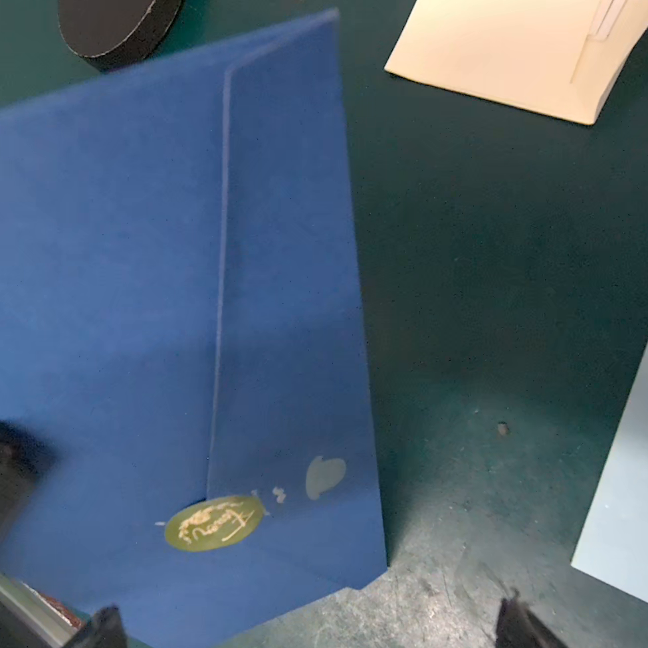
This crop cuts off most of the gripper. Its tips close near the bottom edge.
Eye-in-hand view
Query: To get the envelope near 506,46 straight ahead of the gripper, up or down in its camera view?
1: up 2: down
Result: 1
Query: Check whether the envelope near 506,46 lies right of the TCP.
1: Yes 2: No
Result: 1
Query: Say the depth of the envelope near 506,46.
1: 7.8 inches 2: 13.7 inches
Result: 1
